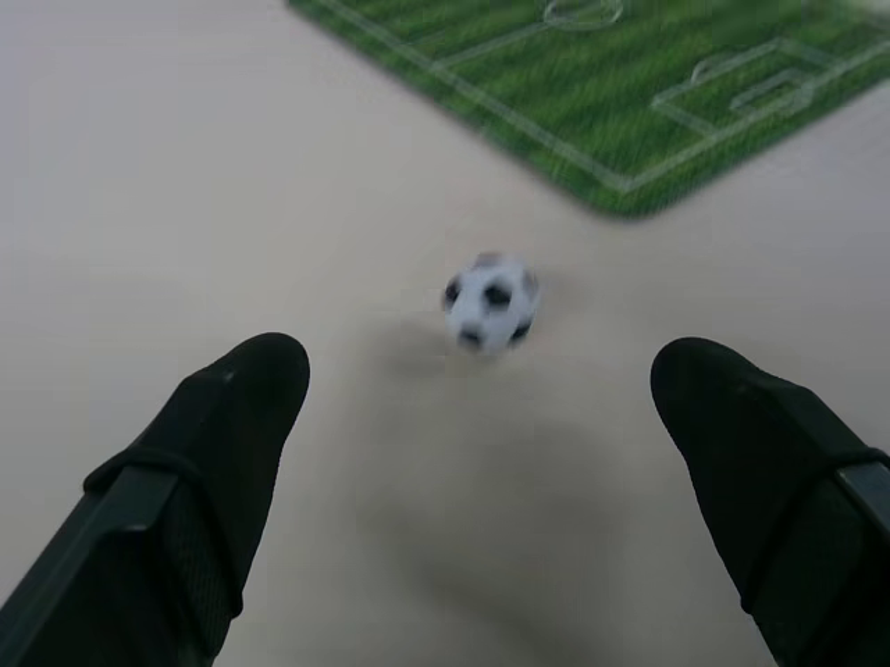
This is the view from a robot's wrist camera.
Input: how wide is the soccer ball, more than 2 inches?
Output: no
